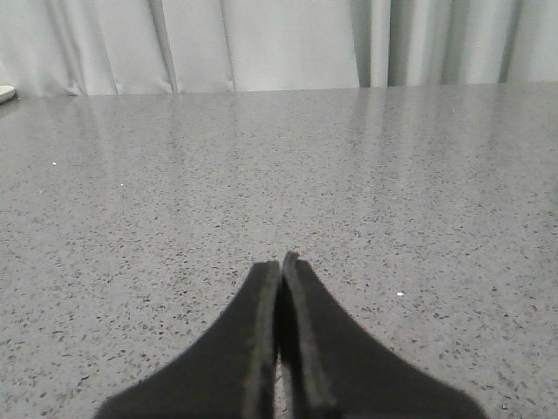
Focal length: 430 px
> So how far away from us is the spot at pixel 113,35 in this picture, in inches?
25 inches
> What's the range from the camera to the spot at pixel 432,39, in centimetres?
66 centimetres
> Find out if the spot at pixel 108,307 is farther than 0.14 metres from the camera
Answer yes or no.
yes
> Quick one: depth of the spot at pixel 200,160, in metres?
0.41 metres
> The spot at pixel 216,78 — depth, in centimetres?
66 centimetres
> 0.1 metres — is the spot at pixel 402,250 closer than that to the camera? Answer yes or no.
no
